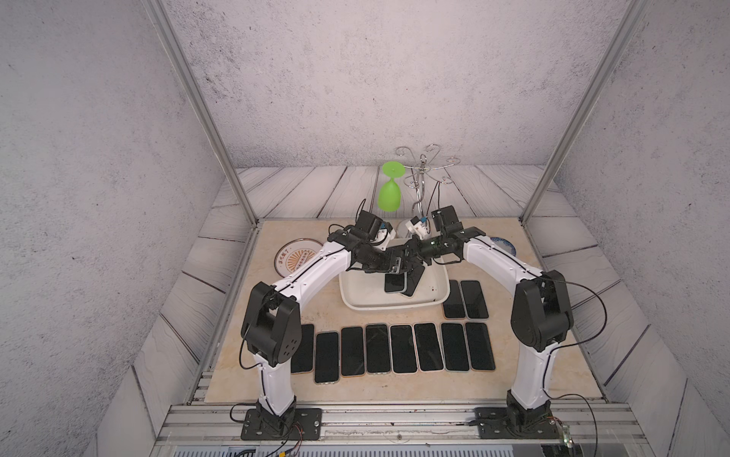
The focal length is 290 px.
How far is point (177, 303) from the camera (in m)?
0.803
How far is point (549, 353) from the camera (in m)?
0.559
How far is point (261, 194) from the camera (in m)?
1.181
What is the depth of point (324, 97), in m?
0.893
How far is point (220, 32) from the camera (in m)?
0.761
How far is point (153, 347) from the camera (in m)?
0.715
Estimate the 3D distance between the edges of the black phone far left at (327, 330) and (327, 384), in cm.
15.3
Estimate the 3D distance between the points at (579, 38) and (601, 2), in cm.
7.8
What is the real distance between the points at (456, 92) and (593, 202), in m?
0.544
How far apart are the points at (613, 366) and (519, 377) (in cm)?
42.1
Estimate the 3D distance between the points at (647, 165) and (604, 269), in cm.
30.5
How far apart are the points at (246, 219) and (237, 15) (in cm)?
72.6
